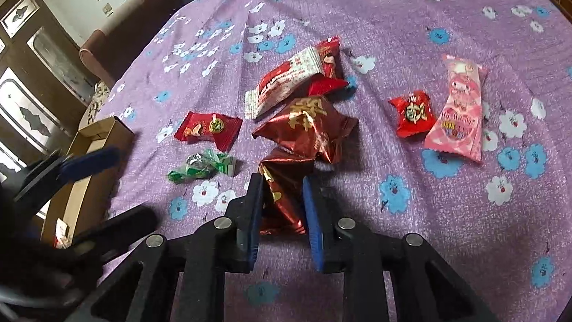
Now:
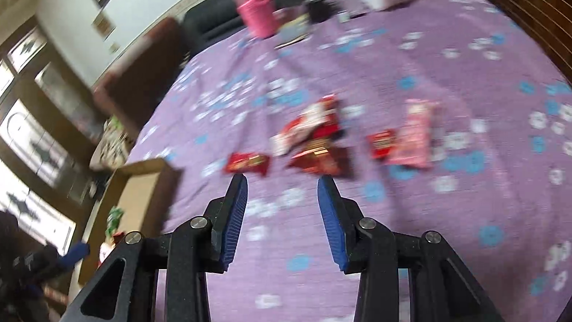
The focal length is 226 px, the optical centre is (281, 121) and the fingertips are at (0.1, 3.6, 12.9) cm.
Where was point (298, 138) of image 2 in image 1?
[278, 94]
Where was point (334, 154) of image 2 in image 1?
[331, 124]
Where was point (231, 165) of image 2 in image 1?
[188, 130]
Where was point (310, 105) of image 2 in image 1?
[300, 52]
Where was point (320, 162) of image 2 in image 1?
[309, 137]
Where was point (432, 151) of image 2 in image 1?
[484, 135]
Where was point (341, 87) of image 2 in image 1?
[346, 32]
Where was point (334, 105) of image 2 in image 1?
[335, 52]
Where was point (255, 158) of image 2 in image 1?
[217, 121]
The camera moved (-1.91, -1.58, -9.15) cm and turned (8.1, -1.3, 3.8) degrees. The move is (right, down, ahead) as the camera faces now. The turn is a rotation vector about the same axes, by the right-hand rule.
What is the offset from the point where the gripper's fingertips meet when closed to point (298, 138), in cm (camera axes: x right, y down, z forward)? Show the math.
In image 1: (278, 94)
Lens distortion: small
Corrected for the turn = (278, 94) rotated by (-8.1, 1.3, -3.8) degrees = (282, 126)
Parallax in x = 282 − 298 = -16 px
Pixels from centre = 282 − 281 = 1 px
Depth = (focal length × move right − pixels from centre × move ahead) / parallax = (226 × (-1.91) − 1 × (-9.15)) / (-16) = (-431.66 − (-9.15)) / (-16) = -422.51 / (-16) = 26.4 cm
Right of the camera = (x − centre x) × depth / focal length = (298 − 281) × 26.4 / 226 = 2.0 cm
Down from the camera = (y − centre y) × depth / focal length = (138 − 121) × 26.4 / 226 = 2.0 cm
Offset = (right, down, depth) − fingertips = (2.0, 2.0, 26.4) − (0.1, 3.6, 12.9) = (1.9, -1.6, 13.5) cm
Between the fingers? no
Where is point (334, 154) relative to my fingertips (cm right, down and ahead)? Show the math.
In image 1: (331, 124)
Lens distortion: small
Corrected for the turn = (331, 124) rotated by (-8.1, 1.3, -3.8) degrees = (338, 153)
Parallax in x = 338 − 334 = 4 px, too small to triangulate
Estimated depth ≈ 22.9 cm
Right of the camera ≈ 5.5 cm
Down from the camera ≈ 3.5 cm
Offset = (right, down, depth) − fingertips = (5.5, 3.5, 22.9) − (0.1, 3.6, 12.9) = (5.4, -0.1, 10.0) cm
Between the fingers? no
